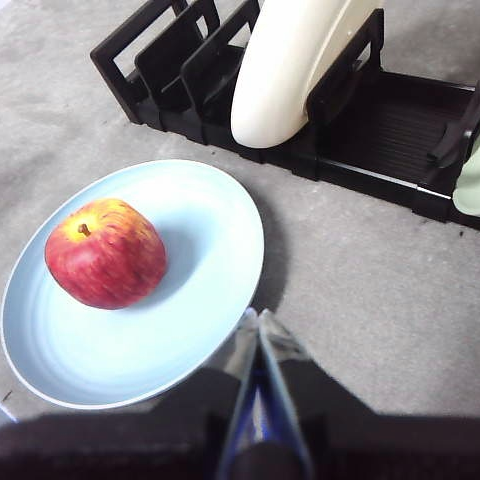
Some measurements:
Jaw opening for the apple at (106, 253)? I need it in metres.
Roughly 0.069 metres

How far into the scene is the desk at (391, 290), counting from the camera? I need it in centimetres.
Roughly 28.7 centimetres

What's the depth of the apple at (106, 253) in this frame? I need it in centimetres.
Roughly 27.8 centimetres

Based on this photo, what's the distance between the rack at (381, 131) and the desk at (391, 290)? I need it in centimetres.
Roughly 13.9 centimetres

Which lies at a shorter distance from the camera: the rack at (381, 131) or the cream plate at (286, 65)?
The cream plate

